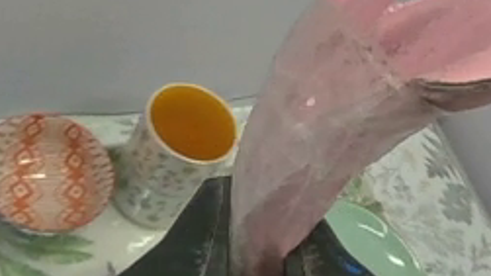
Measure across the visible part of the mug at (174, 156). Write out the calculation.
True size ~ 13.9 cm
Opposite edges: (137, 221), (212, 93)
Size in the image = sqrt((212 - 137)**2 + (221 - 93)**2) = 148 px
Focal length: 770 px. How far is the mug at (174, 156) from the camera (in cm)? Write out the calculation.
Distance from the camera = focal length * true size / size in the image = 770 * 13.9 / 148 = 72.3 cm
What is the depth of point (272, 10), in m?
0.79
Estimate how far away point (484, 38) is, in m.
0.11
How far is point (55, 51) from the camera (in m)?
0.70
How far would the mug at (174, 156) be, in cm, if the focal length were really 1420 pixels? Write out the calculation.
Distance from the camera = focal length * true size / size in the image = 1420 * 13.9 / 148 = 133.4 cm
